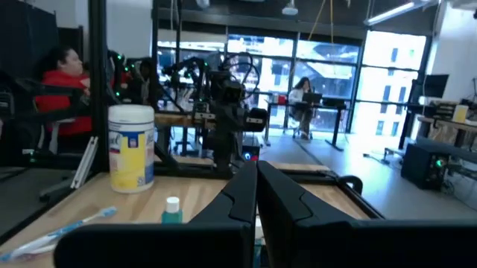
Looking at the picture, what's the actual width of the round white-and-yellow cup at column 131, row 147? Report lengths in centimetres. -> I'd say 10 centimetres.
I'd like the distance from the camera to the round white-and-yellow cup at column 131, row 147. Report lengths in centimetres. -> Approximately 57 centimetres.
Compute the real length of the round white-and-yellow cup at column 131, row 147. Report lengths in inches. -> It comes to about 8 inches.
